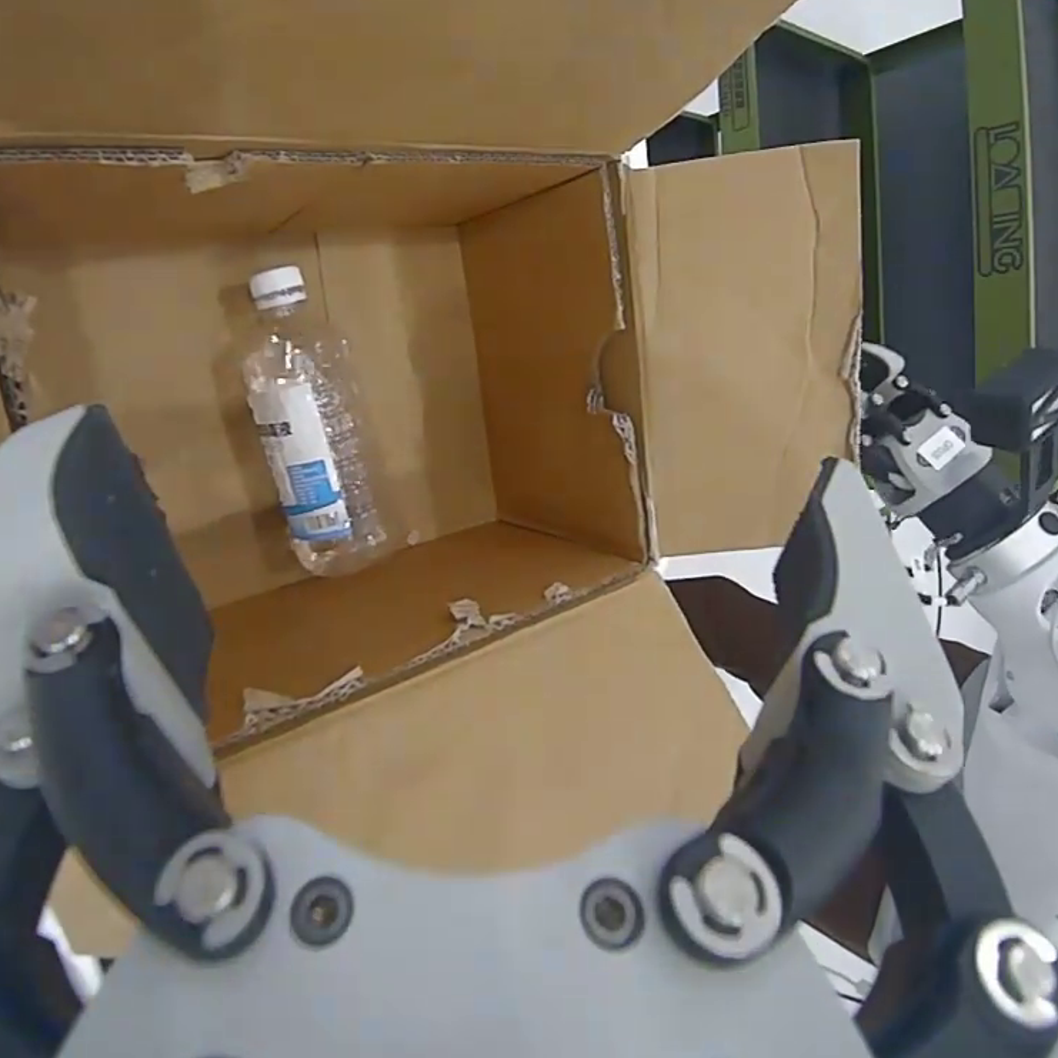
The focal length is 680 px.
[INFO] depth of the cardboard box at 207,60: 21 cm
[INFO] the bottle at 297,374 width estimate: 6 cm
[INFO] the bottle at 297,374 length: 18 cm
